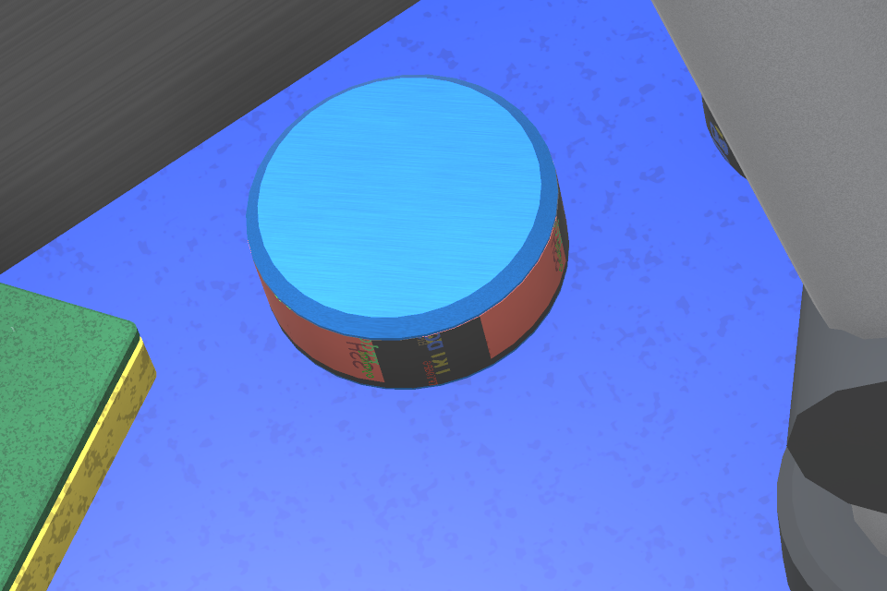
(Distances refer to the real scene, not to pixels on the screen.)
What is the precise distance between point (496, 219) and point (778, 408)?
0.294ft

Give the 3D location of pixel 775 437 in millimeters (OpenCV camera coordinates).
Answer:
(87, 37, 826)

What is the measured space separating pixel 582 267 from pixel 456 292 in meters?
0.053

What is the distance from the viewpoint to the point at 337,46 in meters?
0.911

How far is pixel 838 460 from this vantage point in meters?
0.696

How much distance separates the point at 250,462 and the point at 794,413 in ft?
0.670

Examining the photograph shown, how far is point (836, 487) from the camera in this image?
2.319 ft

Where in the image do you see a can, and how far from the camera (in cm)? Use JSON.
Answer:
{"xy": [408, 231], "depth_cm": 83.5}

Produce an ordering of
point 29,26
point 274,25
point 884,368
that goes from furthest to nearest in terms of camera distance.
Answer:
point 274,25 > point 29,26 > point 884,368

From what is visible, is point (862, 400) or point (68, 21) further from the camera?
point (68, 21)

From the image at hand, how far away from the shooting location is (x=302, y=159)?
85.3 cm

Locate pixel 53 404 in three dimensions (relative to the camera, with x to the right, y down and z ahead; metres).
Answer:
(-0.103, 0.029, 0.832)

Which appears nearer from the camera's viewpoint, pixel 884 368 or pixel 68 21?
pixel 884 368

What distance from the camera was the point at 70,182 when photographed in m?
0.881

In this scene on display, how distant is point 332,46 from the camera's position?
0.910 m

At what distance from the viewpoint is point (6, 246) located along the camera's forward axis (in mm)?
883

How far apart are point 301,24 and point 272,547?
157 mm

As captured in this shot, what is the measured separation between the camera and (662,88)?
891 mm
